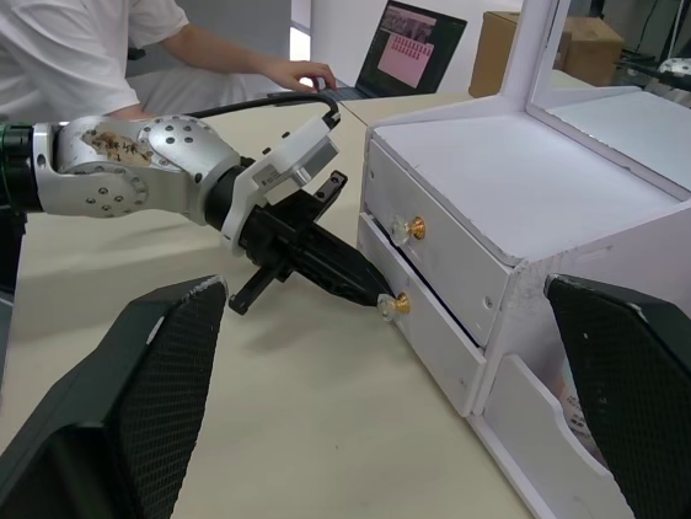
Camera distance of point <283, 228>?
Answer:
Roughly 29.8 cm.
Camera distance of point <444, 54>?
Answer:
Roughly 99.1 cm.
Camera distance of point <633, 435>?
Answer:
Roughly 7.5 cm.
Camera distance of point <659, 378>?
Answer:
Roughly 6.9 cm.
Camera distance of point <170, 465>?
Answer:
Roughly 7.3 cm.
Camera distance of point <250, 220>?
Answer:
Roughly 30.1 cm.
